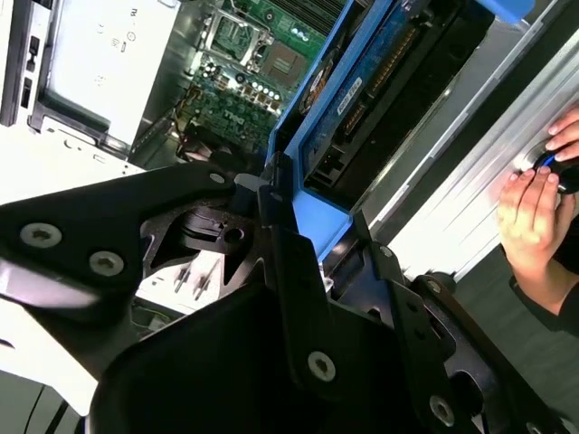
### Of the two, point 504,407 and point 249,146, which is closest to the camera?
point 504,407

### distance from camera to point 96,334? [centimeters] Number only.
6.6

### the depth at point 505,267? [centimeters] Number only.
159.6

### how much further is point 521,158 than point 473,387 from the cam
[centimeters] Number only.
39.4

